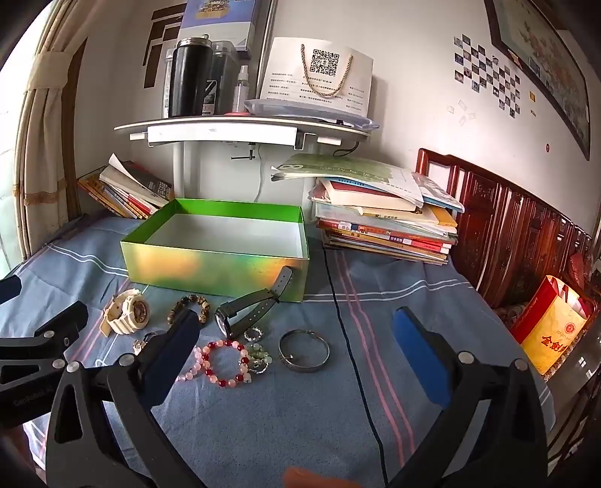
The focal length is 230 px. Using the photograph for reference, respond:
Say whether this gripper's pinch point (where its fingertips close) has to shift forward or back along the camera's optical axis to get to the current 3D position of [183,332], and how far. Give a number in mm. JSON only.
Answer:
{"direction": "back", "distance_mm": 46}

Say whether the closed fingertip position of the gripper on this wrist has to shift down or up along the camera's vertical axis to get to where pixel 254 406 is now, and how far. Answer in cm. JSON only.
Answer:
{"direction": "down", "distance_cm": 11.5}

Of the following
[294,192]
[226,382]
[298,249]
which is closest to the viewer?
[226,382]

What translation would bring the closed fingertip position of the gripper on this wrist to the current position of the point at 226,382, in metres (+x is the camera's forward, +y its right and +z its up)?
(0.062, -0.071, -0.100)

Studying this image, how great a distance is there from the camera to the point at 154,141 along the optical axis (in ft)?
0.961

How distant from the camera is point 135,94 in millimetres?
454

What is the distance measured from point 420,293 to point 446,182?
19.70 inches

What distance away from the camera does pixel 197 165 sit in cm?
58.5

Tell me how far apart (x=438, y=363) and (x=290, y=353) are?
0.201 meters

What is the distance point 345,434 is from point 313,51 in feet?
2.000

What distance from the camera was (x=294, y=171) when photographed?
1.199ft

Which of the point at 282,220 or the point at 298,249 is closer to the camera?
the point at 298,249

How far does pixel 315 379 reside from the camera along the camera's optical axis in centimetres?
21.0

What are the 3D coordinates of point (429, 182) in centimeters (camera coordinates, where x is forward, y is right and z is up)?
(45.7, 30.5, 14.2)

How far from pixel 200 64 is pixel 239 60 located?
0.206 m

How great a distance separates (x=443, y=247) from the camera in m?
0.427

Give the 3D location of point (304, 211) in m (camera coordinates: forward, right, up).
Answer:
(0.588, 0.017, 0.084)

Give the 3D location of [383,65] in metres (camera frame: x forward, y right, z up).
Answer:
(0.472, 0.242, 0.499)

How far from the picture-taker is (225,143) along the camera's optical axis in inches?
22.10

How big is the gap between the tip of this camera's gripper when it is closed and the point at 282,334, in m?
0.154

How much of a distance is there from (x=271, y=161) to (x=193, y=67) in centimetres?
34.2

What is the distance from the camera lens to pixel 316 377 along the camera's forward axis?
0.212 m

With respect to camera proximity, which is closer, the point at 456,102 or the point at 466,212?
the point at 456,102

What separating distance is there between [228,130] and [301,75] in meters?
0.237

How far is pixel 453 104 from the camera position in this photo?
510 mm

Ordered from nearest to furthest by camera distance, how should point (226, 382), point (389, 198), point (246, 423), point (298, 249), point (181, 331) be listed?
point (181, 331), point (246, 423), point (226, 382), point (389, 198), point (298, 249)

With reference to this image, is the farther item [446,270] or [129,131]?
[446,270]
